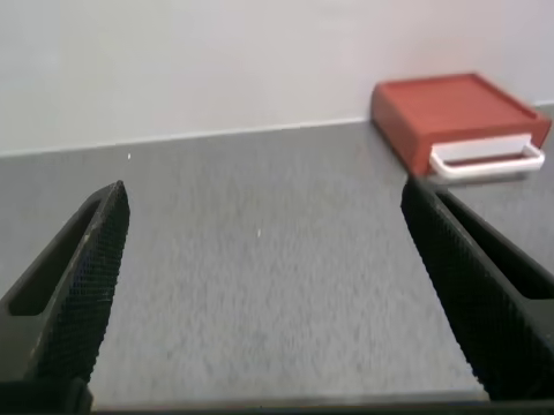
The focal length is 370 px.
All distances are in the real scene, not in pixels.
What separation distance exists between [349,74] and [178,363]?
608 mm

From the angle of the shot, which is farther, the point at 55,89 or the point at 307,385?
the point at 55,89

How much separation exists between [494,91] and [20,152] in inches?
38.07

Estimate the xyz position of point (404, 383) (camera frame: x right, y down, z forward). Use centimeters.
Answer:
(12.2, 17.0, 37.3)

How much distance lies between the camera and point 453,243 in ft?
0.324

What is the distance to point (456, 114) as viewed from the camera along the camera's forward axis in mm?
640

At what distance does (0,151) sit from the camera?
2.539 ft

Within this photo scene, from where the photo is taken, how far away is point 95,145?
785 mm

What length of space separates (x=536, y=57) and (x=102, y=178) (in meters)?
0.855

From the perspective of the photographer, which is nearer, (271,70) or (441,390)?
(441,390)

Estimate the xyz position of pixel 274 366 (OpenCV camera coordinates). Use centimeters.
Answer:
(-0.4, 16.4, 38.6)

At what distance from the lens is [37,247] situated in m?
0.537

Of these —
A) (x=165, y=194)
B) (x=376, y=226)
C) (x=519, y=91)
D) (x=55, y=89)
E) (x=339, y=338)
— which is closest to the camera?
(x=339, y=338)

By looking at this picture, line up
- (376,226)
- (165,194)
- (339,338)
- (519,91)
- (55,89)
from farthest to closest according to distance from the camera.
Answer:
1. (519,91)
2. (55,89)
3. (165,194)
4. (376,226)
5. (339,338)

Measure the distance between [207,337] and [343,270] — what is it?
0.189 m

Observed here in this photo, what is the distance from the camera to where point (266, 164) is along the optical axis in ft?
2.261

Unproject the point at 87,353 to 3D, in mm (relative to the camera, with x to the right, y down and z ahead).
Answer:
(-42, 33, 79)

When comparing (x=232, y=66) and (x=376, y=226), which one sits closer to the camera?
(x=376, y=226)

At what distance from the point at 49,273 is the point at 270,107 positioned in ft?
2.398

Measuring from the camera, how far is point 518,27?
719 mm

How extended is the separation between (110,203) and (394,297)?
0.408 meters

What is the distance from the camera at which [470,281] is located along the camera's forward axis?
9.2 cm

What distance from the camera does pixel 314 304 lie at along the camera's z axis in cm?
44.5
